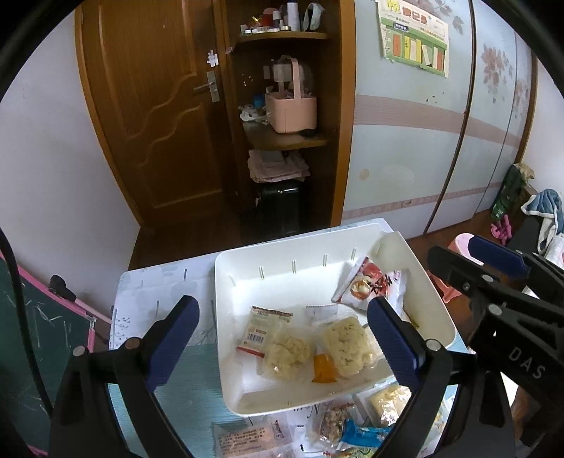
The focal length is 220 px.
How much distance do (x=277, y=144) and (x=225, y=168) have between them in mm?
692

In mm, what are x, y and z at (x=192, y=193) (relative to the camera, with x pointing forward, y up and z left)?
(1389, 315, 609)

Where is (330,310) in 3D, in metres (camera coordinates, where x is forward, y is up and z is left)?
(0.332, -0.116, -0.081)

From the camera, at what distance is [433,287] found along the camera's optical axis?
0.26 meters

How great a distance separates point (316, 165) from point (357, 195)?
0.23 meters

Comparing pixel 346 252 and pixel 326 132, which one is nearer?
pixel 346 252

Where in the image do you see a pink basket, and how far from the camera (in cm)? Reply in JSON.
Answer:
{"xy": [290, 109], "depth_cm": 72.0}

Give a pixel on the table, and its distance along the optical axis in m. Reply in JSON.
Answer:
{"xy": [158, 281], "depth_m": 0.403}

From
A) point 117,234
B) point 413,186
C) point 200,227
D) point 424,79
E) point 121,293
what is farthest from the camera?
point 200,227

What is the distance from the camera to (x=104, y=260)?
3.030ft

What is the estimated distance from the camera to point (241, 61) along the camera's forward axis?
0.85 meters

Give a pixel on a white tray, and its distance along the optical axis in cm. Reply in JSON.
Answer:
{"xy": [226, 281], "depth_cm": 34.6}

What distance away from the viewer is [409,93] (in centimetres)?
58.6

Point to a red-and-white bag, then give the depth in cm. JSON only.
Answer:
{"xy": [370, 285], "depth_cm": 31.6}

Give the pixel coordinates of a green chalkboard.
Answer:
(35, 334)

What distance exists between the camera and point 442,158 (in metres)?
0.85

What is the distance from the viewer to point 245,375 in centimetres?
27.4

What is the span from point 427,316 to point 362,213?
31.14 inches

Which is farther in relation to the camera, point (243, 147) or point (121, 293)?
point (243, 147)

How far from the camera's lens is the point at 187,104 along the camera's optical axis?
973 mm

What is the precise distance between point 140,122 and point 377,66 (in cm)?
124.1

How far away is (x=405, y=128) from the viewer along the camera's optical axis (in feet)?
2.29
